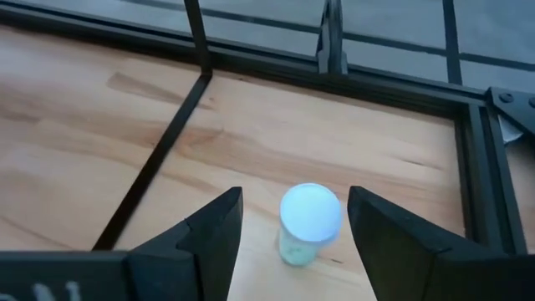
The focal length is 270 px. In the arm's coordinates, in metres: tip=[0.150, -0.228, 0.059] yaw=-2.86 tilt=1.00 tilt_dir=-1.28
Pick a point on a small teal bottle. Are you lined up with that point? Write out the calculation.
Small teal bottle: pixel (308, 222)
Going straight down, the gripper lands at: (296, 205)
Gap right in the image ≈ 0.004 m
Gap up in the image ≈ -0.007 m
Image right, in the arm's axes = (cos(yaw), sin(yaw)) = (cos(-2.86), sin(-2.86)) = (-0.961, -0.278)
Image up, in the arm's axes = (-sin(yaw), cos(yaw)) = (0.278, -0.961)
Move = gap right × image right + gap up × image up = 0.004 × (-0.961, -0.278) + (-0.007) × (0.278, -0.961) = (-0.006, 0.006) m
New position = tip + move = (0.150, -0.228) + (-0.006, 0.006) = (0.144, -0.222) m
Length of the move = √((-0.006)² + 0.006²) = 0.008 m
Lined up (within 0.02 m)? 0.008 < 0.02, so yes
